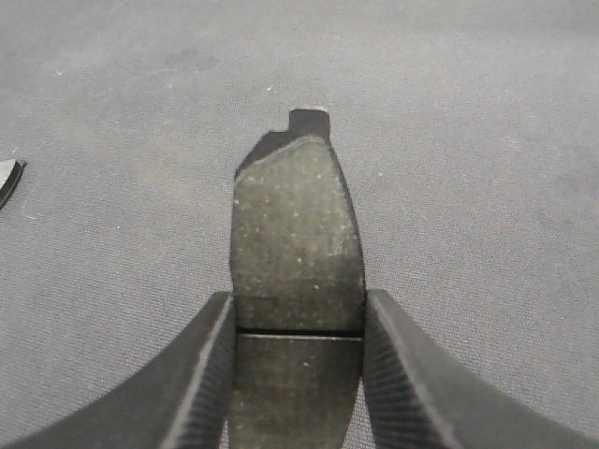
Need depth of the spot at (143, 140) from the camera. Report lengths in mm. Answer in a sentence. The depth is 487 mm.
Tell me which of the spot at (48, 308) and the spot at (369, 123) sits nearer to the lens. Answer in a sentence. That would be the spot at (48, 308).
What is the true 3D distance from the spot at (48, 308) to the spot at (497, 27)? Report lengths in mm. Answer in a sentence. It's about 557 mm.
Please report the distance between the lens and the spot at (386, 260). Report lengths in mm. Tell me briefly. Roughly 364 mm from the viewpoint.
